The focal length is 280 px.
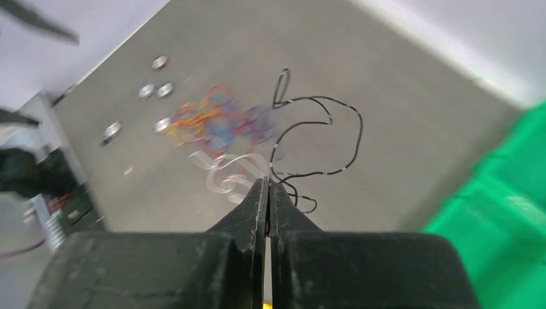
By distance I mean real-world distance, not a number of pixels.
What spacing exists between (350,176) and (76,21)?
76.1cm

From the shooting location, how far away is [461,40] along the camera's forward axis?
1.568 ft

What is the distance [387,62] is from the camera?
0.524 meters

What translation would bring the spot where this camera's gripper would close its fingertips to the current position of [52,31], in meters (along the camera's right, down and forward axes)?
(-0.221, -0.142, 0.129)

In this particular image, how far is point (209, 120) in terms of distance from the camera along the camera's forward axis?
0.590m

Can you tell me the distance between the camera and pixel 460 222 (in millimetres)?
417

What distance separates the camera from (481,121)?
1.486ft

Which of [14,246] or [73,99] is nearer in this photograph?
[14,246]

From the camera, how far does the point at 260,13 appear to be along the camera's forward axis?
2.092 feet

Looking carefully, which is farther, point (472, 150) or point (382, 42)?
point (382, 42)

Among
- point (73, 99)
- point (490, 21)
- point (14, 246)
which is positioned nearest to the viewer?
point (490, 21)

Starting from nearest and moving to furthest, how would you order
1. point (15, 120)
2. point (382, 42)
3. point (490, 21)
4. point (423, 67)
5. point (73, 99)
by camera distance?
point (15, 120) → point (490, 21) → point (423, 67) → point (382, 42) → point (73, 99)

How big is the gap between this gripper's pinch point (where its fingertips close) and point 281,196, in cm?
3.1

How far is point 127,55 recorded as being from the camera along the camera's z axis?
713mm

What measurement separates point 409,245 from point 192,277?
0.085 feet

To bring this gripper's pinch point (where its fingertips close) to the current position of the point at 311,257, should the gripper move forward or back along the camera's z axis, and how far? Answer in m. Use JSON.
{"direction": "back", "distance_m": 0.116}

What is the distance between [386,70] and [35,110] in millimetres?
882

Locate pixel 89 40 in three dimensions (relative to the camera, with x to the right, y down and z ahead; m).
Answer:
(-0.497, -0.310, 0.741)

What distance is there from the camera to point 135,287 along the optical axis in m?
0.031

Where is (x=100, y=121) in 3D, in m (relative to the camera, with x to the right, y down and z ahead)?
(-0.422, -0.083, 0.670)

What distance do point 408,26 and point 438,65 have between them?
102 mm

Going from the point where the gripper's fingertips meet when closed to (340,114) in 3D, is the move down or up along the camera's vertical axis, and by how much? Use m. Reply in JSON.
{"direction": "up", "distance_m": 0.092}

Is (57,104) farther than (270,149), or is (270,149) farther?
(57,104)

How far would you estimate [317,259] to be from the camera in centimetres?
3.3

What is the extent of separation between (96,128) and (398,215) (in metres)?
0.685

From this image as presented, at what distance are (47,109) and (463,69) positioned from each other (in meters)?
0.964

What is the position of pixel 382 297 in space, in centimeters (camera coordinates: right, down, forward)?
(1.2, 1.5, 3.0)
